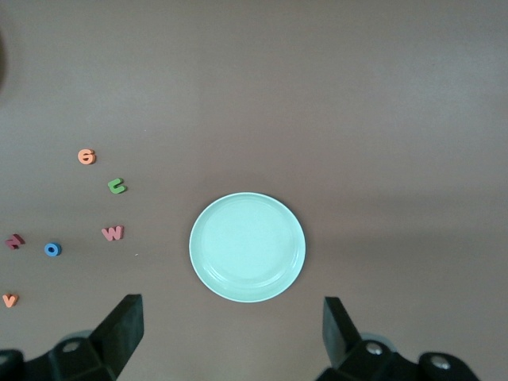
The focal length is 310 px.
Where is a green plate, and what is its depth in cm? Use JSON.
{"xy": [247, 247], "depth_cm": 54.2}
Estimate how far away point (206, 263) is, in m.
0.547
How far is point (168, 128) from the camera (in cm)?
51.2
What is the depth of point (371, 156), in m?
0.510
